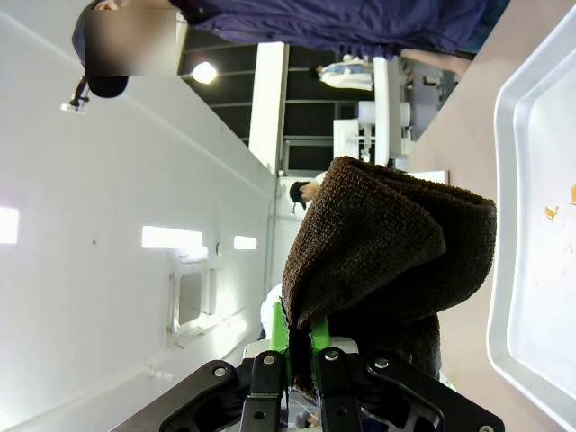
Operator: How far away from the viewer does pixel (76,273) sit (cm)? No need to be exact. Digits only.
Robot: 170
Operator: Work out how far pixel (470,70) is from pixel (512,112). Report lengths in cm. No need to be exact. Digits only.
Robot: 20
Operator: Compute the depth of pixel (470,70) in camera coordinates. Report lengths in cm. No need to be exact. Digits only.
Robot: 50
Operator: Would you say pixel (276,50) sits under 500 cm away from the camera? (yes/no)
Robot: No
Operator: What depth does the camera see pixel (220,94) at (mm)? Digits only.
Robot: 6393
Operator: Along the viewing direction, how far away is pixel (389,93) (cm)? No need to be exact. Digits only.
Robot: 196
